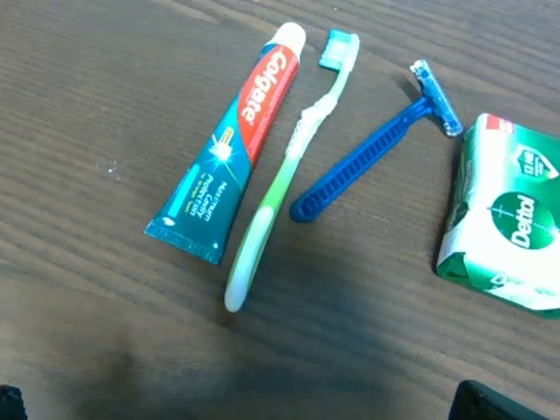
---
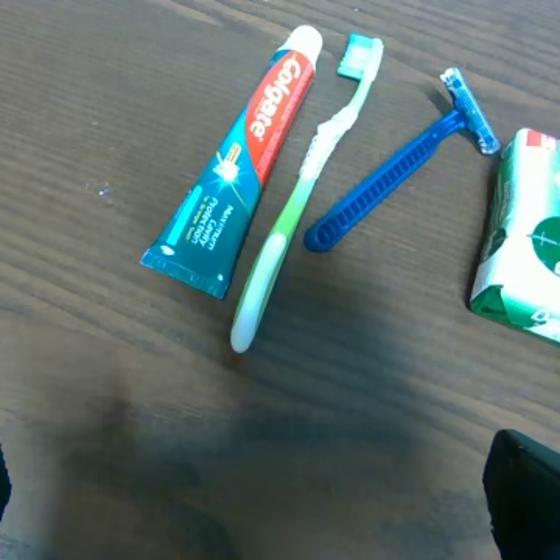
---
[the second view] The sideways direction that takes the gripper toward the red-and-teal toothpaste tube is left.
